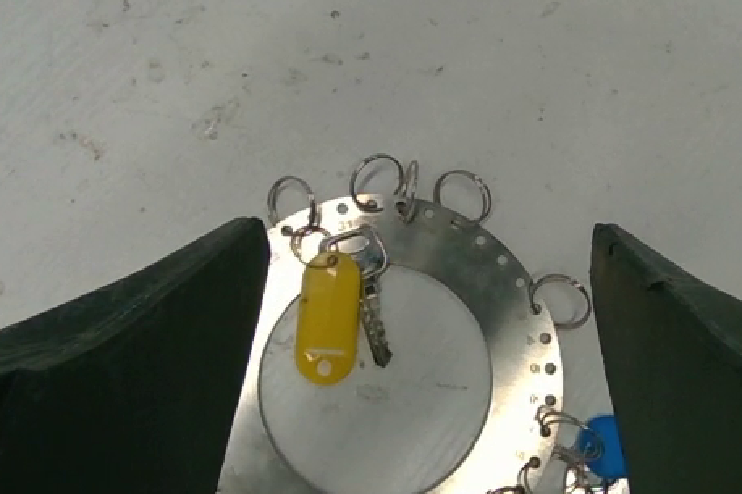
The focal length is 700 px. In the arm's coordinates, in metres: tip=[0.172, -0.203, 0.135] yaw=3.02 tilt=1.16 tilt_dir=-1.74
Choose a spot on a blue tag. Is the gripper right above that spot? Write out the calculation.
Blue tag: at (598, 441)
Going straight down, the gripper lands at: (405, 287)
Error right in the picture ~ 0.074 m
Error up in the picture ~ -0.056 m
Picture right, in the arm's axes = (cos(yaw), sin(yaw)) = (cos(3.02), sin(3.02)) = (-0.993, 0.121)
Picture up, in the arm's axes = (-sin(yaw), cos(yaw)) = (-0.121, -0.993)
Move = error right * picture right + error up * picture up = 0.074 * (-0.993, 0.121) + (-0.056) * (-0.121, -0.993) = (-0.067, 0.065) m
Target = tip + move = (0.172, -0.203) + (-0.067, 0.065) = (0.105, -0.138) m
Length of the move = sqrt((-0.067)**2 + 0.065**2) = 0.093 m
Lined up (within 0.02 m)? 0.093 >= 0.02, so no
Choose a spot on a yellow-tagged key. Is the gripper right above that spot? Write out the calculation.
Yellow-tagged key: at (327, 304)
Going straight down, the gripper lands at: (405, 287)
Error right in the picture ~ -0.029 m
Error up in the picture ~ -0.008 m
Picture right, in the arm's axes = (cos(yaw), sin(yaw)) = (cos(3.02), sin(3.02)) = (-0.993, 0.121)
Picture up, in the arm's axes = (-sin(yaw), cos(yaw)) = (-0.121, -0.993)
Move = error right * picture right + error up * picture up = -0.029 * (-0.993, 0.121) + (-0.008) * (-0.121, -0.993) = (0.030, 0.004) m
Target = tip + move = (0.172, -0.203) + (0.030, 0.004) = (0.202, -0.199) m
Length of the move = sqrt(0.030**2 + 0.004**2) = 0.030 m
Lined up (within 0.02 m)? 0.030 >= 0.02, so no
